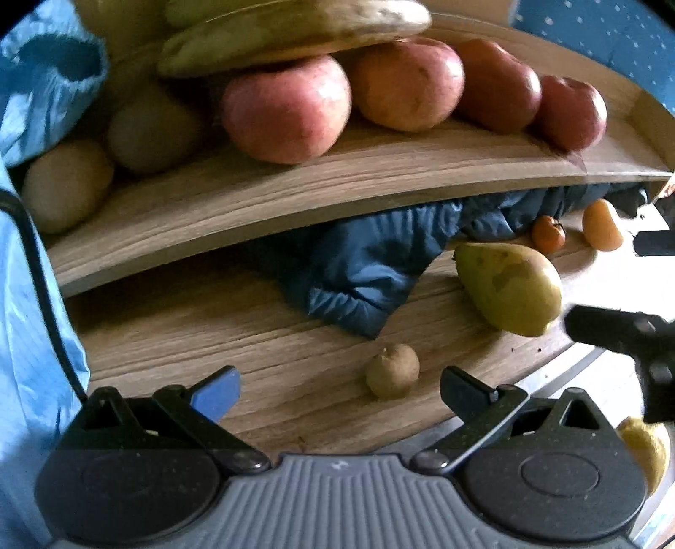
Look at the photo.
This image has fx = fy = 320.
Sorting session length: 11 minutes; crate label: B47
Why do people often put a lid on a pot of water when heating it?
A lid traps the heat so the water boils faster.
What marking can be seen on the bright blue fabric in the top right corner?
It has small white spots scattered over it.
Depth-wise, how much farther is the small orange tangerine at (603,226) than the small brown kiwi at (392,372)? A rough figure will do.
About 5cm
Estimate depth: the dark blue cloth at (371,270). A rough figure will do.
About 17cm
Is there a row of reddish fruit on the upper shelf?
Yes, several reddish fruits are lined up on the upper shelf.
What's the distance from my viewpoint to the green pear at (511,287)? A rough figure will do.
About 15cm
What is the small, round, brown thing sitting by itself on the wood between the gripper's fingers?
It looks like a small round fruit with rough brown skin.
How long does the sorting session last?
The sorting session lasts 11 minutes.
